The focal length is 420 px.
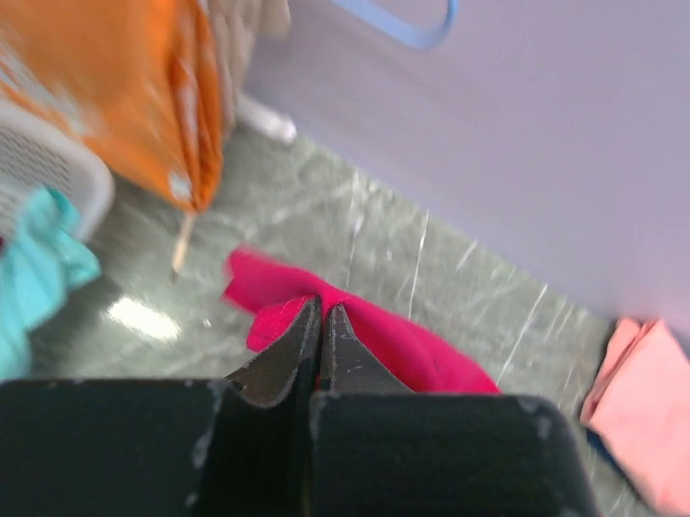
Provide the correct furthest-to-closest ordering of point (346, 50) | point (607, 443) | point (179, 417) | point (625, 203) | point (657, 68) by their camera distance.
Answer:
point (607, 443)
point (625, 203)
point (346, 50)
point (657, 68)
point (179, 417)

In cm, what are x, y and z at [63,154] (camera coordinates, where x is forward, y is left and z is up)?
(35.9, 24.1, 9.2)

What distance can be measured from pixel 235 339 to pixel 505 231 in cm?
39.4

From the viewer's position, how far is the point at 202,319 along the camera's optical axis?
46.8cm

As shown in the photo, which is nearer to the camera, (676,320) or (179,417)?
(179,417)

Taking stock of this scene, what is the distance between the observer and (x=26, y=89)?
1.088ft

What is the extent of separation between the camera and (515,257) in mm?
648

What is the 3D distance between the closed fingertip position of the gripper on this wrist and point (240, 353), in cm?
35.6

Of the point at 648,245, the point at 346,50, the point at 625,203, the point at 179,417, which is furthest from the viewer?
the point at 648,245

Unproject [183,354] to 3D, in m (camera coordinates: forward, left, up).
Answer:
(0.453, 0.172, -0.101)

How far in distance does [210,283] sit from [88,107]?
0.219 m

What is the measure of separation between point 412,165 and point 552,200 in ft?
0.577

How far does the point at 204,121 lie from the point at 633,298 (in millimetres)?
650

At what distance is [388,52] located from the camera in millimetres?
411

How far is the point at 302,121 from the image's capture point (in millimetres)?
544

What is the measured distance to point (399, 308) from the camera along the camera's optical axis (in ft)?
1.861

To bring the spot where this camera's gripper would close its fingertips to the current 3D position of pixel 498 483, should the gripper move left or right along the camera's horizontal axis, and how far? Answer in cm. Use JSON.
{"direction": "right", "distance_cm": 1.7}

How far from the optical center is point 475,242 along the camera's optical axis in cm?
64.1

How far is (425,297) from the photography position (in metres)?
0.587

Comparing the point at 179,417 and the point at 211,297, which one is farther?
the point at 211,297

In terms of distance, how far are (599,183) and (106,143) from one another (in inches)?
19.27

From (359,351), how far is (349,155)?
1.647 feet

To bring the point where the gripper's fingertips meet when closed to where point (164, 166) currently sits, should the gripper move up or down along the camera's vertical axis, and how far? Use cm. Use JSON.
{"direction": "up", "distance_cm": 9.1}

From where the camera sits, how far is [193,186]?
34.6 cm

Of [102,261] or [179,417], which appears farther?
[102,261]

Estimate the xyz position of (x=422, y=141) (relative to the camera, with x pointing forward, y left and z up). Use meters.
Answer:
(0.503, -0.094, 0.143)

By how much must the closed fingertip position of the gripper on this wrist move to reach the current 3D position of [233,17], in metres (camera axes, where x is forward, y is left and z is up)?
(0.119, 0.065, 0.174)
